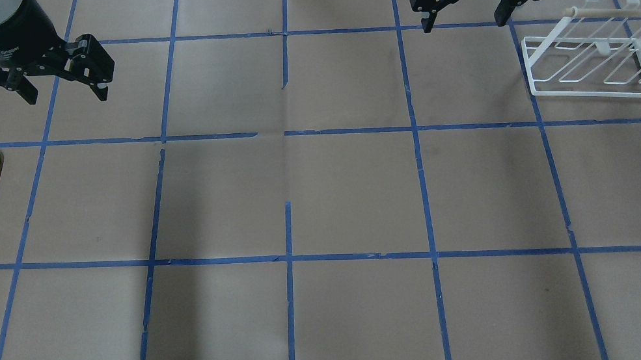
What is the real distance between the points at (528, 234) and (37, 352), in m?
0.846
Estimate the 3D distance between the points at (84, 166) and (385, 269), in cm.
58.9
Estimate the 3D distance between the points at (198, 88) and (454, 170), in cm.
52.5
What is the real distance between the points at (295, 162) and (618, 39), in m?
0.700
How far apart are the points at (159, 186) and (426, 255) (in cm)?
49.4
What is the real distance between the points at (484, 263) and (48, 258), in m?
0.756
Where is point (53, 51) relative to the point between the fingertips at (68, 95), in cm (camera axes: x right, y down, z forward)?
3.0, -3.6, -10.0
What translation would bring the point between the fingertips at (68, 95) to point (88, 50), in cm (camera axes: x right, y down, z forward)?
6.4, -3.9, -9.4
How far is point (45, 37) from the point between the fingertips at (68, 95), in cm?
13.4
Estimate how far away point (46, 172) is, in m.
0.875
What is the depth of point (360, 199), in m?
0.826
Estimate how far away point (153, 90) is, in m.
0.943
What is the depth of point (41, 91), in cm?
95.6
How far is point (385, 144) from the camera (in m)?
0.863
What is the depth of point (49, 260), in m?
0.805
